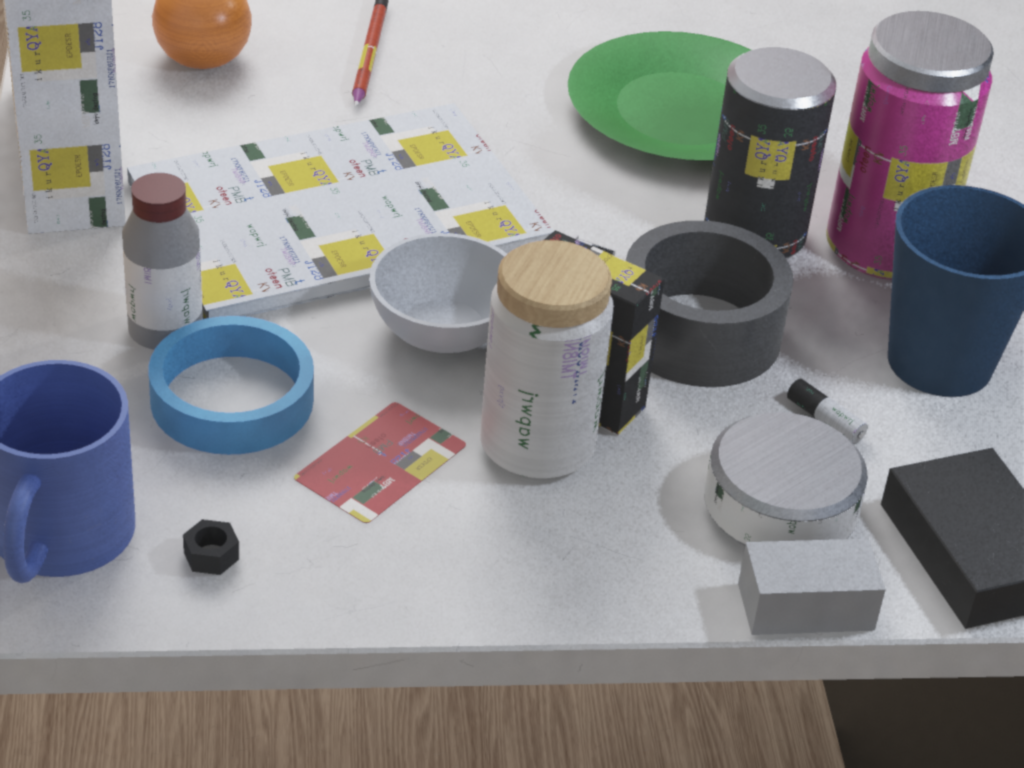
which farther the block seen at 811,586 or the book seen at 340,205:
The book
point 423,400 distance from lens:
4 feet
the pen seen at 369,50 distance from the block seen at 811,586:
2 feet
3D distance between the book seen at 340,205 and point 856,233:
1 foot
range to point 907,198:
4 feet
point-to-point distance point 423,400–point 907,198:
1 foot
point 529,258 distance from viewpoint:
4 feet
